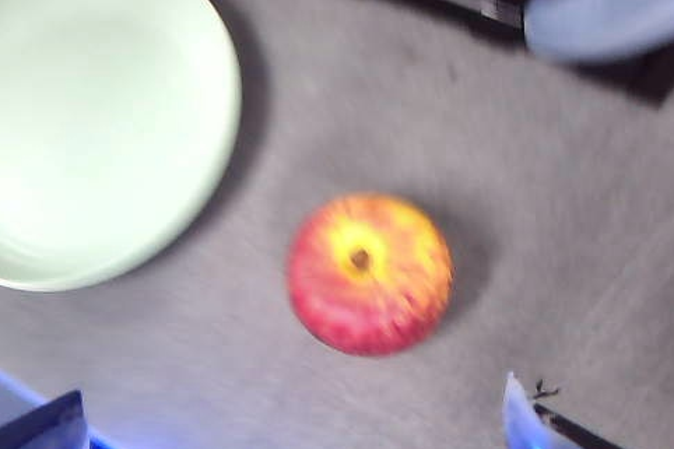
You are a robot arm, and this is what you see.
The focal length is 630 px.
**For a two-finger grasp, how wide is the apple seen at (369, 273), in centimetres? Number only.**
7.1

